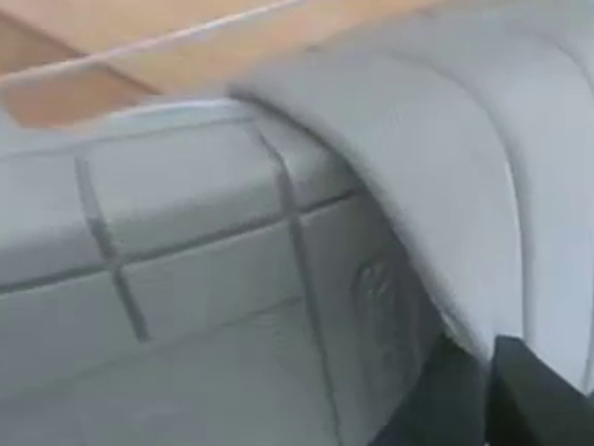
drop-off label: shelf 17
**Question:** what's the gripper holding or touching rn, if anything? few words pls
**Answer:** a soft-looking grey piece with ridges

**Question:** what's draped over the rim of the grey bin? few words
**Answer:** a ridged light grey piece

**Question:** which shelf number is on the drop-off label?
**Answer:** The drop-off label says shelf 17.

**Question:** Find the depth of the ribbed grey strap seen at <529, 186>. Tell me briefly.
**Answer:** It's 12.4 centimeters away.

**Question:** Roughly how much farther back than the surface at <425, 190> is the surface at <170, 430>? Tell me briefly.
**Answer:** Roughly 2.2 centimeters.

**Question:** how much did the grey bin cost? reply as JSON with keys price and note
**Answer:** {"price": null, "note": "can't tell the price from a photo"}

